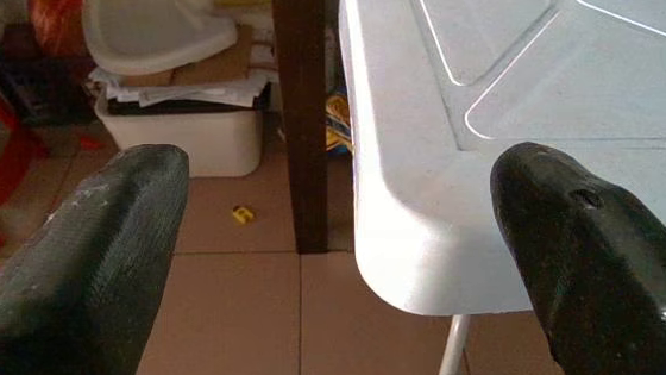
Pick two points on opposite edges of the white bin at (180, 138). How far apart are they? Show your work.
True size ≈ 30.3 cm
Edges: (111, 132), (261, 147)
Size in the image = √((261 − 111)² + (147 − 132)²) = 151 px
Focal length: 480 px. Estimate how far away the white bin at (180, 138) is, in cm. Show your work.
Distance from the camera = focal length × true size / size in the image = 480 × 30.3 / 151 = 96.3 cm
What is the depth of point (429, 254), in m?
0.125
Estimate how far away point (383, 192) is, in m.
0.135
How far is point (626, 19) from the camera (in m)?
0.200
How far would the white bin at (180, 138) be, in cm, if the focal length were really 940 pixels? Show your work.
Distance from the camera = focal length × true size / size in the image = 940 × 30.3 / 151 = 188.6 cm
